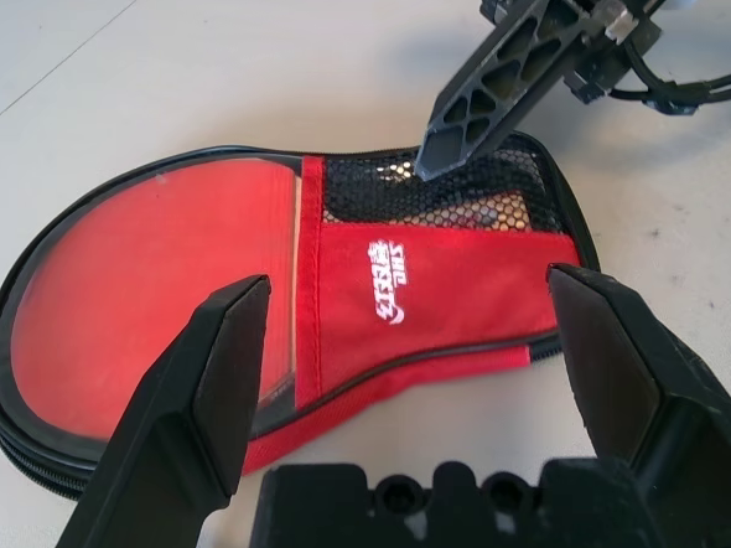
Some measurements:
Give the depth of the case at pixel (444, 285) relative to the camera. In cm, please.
19.3

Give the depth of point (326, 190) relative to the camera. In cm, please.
23.3

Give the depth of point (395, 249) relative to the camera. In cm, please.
20.4

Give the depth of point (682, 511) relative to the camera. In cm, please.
7.2

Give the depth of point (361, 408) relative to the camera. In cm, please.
18.5

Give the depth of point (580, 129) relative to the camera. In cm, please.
24.9

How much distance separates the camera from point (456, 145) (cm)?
20.2

